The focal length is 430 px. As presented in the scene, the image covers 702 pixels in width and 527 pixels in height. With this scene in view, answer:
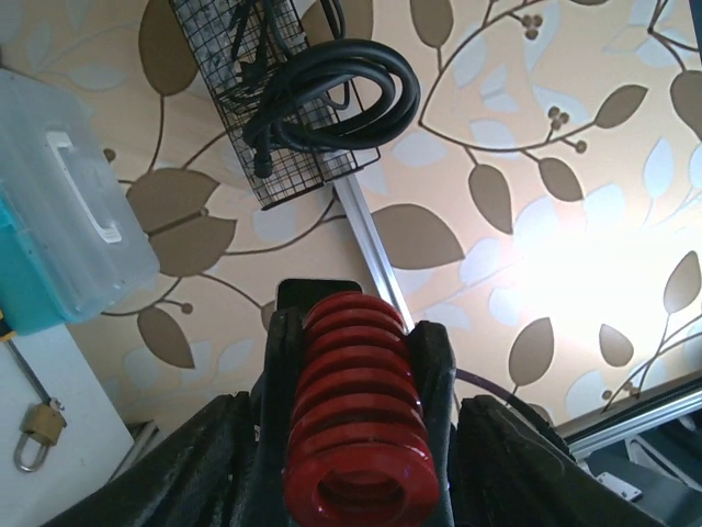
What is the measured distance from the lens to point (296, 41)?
1.695ft

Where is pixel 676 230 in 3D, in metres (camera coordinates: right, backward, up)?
(0.489, -0.649, 0.059)

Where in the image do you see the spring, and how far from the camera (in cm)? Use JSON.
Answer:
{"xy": [357, 428], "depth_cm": 7.8}

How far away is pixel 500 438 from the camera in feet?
0.239

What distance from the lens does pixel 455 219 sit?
0.620 meters

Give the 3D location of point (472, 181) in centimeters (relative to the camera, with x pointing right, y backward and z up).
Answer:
(16.3, -61.1, 12.4)

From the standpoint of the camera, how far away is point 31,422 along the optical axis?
0.438 meters

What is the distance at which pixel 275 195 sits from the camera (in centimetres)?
54.0

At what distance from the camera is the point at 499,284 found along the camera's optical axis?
647 millimetres

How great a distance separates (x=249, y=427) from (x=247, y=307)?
0.556 m

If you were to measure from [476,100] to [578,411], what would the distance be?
524 millimetres

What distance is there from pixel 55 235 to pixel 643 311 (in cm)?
81.3

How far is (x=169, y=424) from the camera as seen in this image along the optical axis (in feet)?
2.178

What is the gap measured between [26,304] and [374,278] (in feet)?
1.332

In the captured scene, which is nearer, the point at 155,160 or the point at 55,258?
the point at 55,258

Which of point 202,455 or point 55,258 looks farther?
point 55,258

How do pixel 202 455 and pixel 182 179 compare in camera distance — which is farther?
pixel 182 179

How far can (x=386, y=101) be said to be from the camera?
0.464 metres
